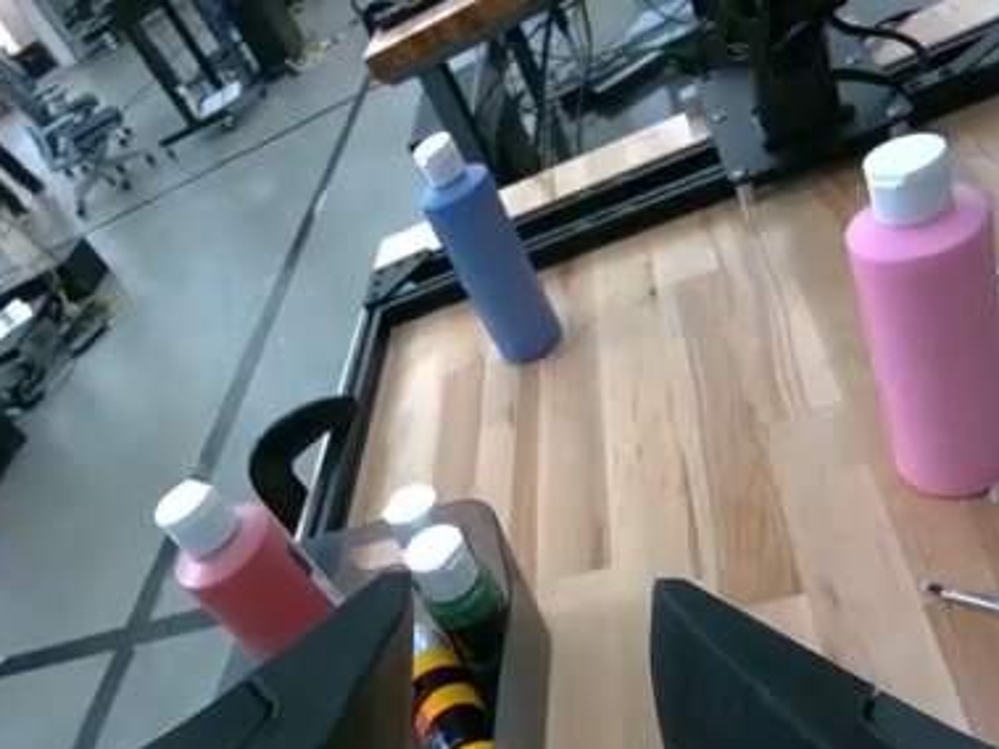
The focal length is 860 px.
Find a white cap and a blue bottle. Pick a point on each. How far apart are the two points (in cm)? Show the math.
White cap: at (908, 167), depth ≈ 30.0 cm
Blue bottle: at (462, 207), depth ≈ 54.9 cm
Difference across the image ≈ 17.0 cm
Depth difference = 54.9 - 30.0 = 24.9 cm
Distance = √(difference across the image² + depth difference²) = √(17.0² + 24.9²) = 30.1 cm
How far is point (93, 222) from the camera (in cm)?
539.6
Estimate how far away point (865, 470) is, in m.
0.42
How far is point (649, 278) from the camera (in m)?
0.63
